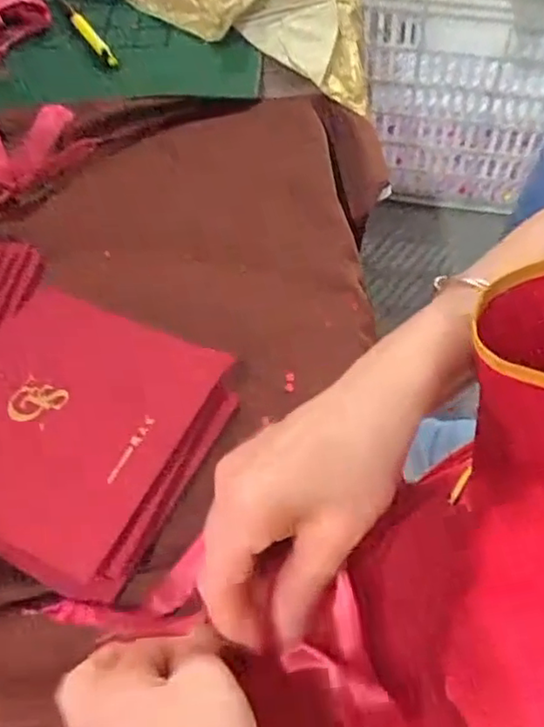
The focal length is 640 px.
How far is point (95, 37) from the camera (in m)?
0.542
